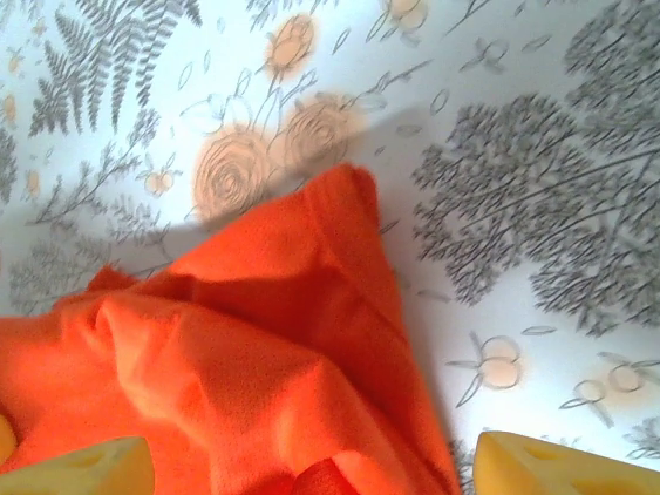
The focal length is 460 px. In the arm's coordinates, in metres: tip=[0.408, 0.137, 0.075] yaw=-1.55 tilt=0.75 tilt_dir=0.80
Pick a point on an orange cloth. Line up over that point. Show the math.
Orange cloth: pixel (259, 363)
Going straight down, the gripper lands at: (404, 409)
Gap right in the picture ≈ -0.034 m
Gap up in the picture ≈ 0.015 m
Picture right, in the arm's axes = (cos(yaw), sin(yaw)) = (cos(-1.55), sin(-1.55)) = (0.021, -1.000)
Picture up, in the arm's axes = (-sin(yaw), cos(yaw)) = (1.000, 0.021)
Move = gap right × picture right + gap up × picture up = -0.034 × (0.021, -1.000) + 0.015 × (1.000, 0.021) = (0.014, 0.034) m
New position = tip + move = (0.408, 0.137) + (0.014, 0.034) = (0.422, 0.171) m
Distance to move = √(0.014² + 0.034²) = 0.037 m
Lined up before moving (within 0.02 m)? 0.037 ≥ 0.02, so no
